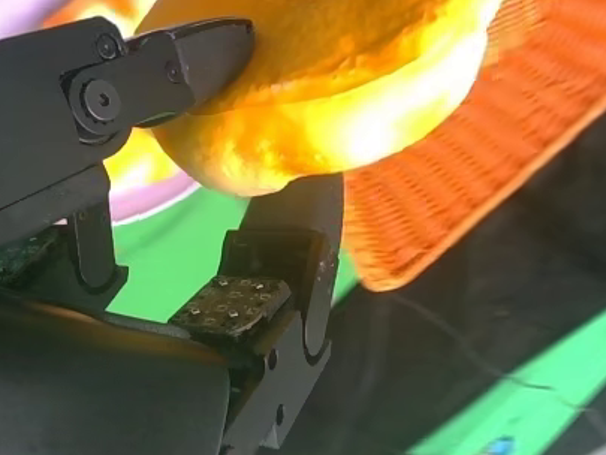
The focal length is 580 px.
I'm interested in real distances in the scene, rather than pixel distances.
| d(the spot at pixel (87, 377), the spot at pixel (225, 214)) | 0.32 m. |
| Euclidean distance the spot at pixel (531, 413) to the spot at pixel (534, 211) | 0.30 m. |
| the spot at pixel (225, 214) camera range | 0.40 m. |
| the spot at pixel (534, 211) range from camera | 0.94 m. |
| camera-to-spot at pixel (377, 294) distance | 0.92 m. |
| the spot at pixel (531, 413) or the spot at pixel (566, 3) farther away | The spot at pixel (531, 413). |
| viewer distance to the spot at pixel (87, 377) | 0.08 m. |
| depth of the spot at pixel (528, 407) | 0.85 m. |
